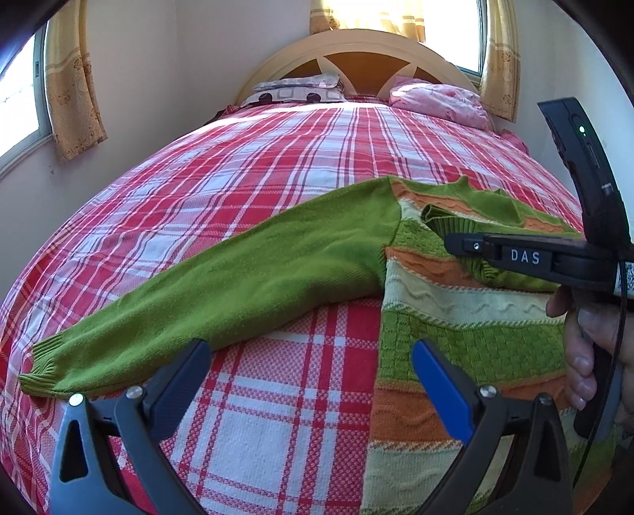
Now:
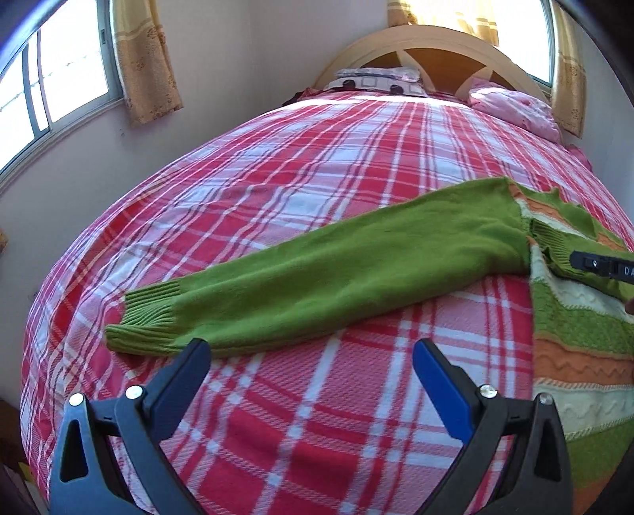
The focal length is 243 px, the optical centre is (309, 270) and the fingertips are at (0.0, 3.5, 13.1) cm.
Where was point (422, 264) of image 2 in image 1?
[233, 305]
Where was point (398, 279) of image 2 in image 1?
[204, 324]
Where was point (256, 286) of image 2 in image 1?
[95, 340]
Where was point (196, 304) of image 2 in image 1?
[65, 355]
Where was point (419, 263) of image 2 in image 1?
[231, 304]
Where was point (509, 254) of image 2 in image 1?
[354, 277]
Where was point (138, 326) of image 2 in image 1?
[36, 375]
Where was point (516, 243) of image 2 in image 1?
[368, 260]
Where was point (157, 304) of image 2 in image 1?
[48, 355]
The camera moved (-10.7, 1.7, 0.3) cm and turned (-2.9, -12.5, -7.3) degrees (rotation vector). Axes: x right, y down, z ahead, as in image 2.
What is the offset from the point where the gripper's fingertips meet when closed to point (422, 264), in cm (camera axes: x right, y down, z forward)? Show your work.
In image 1: (233, 305)
Lens distortion: too large to triangulate
Depth ≈ 16.6 cm
Right of the camera ≈ 8.3 cm
Down from the camera ≈ -0.4 cm
Offset = (right, down, depth) - fingertips = (8.3, -0.4, 16.6) - (0.0, 3.5, 13.1) = (8.3, -3.9, 3.5) cm
Would the fingertips close on that exact spot? no
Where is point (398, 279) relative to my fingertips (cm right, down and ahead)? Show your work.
In image 1: (204, 324)
Lens distortion: too large to triangulate
Depth ≈ 15.8 cm
Right of the camera ≈ 6.0 cm
Down from the camera ≈ 0.6 cm
Offset = (right, down, depth) - fingertips = (6.0, 0.6, 15.8) - (0.0, 3.5, 13.1) = (6.0, -2.9, 2.7) cm
Would the fingertips close on that exact spot? no
